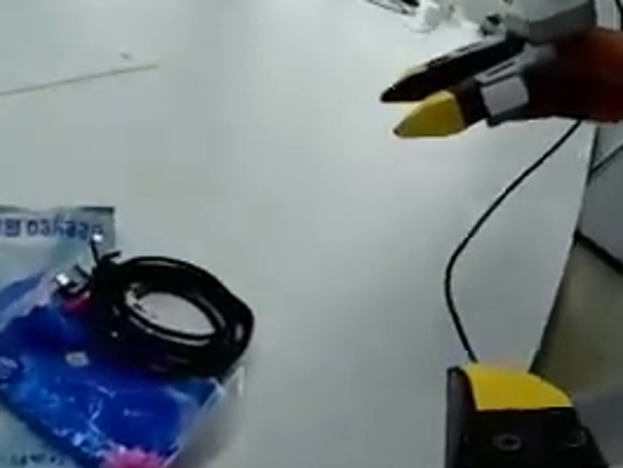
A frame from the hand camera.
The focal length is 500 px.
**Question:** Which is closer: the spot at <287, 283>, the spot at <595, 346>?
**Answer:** spot at <287, 283>

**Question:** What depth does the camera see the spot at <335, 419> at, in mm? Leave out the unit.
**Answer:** 316

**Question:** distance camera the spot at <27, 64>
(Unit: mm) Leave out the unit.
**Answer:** 508

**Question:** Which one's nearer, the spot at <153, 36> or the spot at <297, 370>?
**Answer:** spot at <297, 370>

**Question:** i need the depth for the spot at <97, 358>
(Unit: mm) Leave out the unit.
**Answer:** 261

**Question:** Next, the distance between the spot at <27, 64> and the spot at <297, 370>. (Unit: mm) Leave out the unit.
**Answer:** 477

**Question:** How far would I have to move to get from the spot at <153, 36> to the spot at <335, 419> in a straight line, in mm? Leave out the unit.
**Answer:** 612

